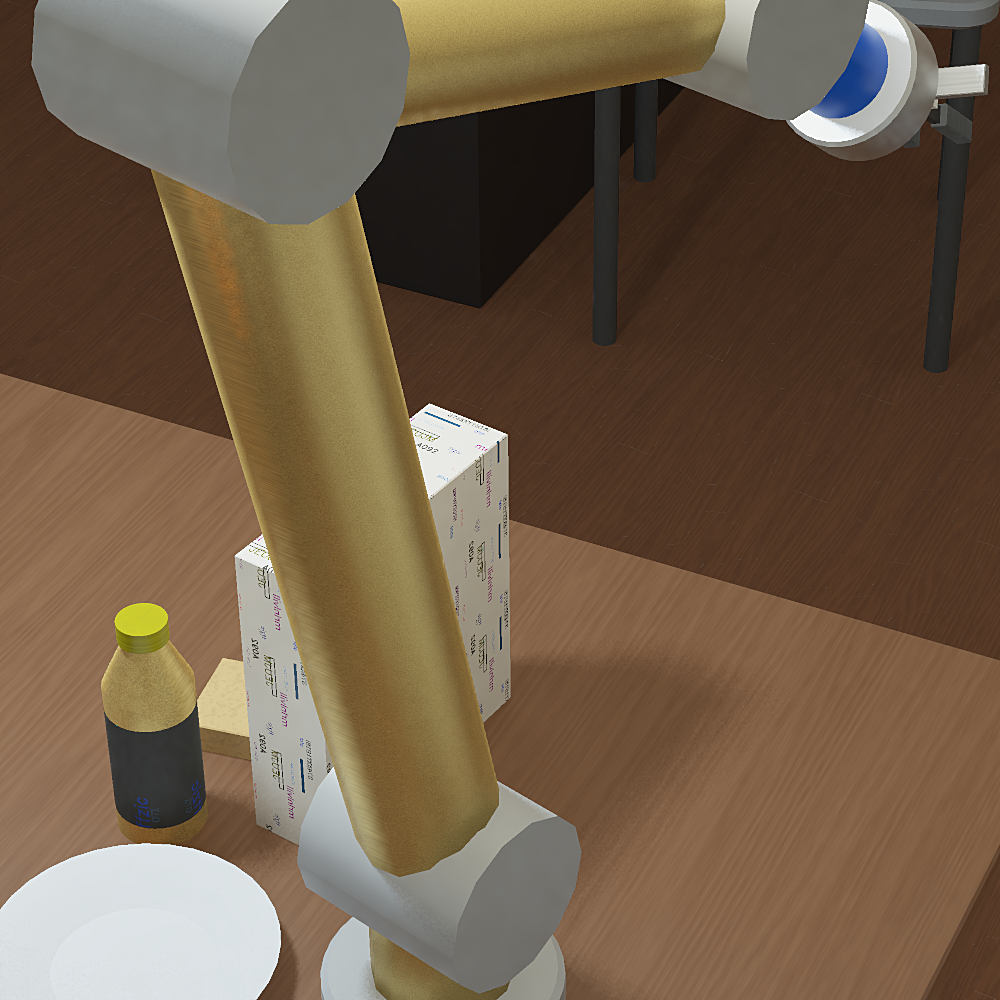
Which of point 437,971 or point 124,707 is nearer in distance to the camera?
point 437,971

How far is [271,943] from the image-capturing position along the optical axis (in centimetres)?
158.2

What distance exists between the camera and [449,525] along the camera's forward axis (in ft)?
5.381

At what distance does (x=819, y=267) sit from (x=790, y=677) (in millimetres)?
1671

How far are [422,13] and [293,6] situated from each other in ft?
0.357

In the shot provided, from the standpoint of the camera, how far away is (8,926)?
159.8 cm

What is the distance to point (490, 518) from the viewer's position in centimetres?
167.8

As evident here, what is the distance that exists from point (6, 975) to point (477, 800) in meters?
0.319

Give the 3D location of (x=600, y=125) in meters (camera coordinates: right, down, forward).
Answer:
(0.110, -0.410, 3.105)

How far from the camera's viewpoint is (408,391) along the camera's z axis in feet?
10.501

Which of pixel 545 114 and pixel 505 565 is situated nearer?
pixel 505 565

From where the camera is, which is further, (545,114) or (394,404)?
(545,114)

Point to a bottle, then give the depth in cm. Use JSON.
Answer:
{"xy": [153, 732], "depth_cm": 162.2}

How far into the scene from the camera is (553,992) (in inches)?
60.22

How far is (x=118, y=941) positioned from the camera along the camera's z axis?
1606 millimetres

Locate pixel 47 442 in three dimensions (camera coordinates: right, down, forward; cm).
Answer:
(-32.0, -4.1, 201.1)

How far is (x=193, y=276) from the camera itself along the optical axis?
1174 mm

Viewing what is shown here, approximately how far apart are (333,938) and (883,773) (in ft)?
1.202
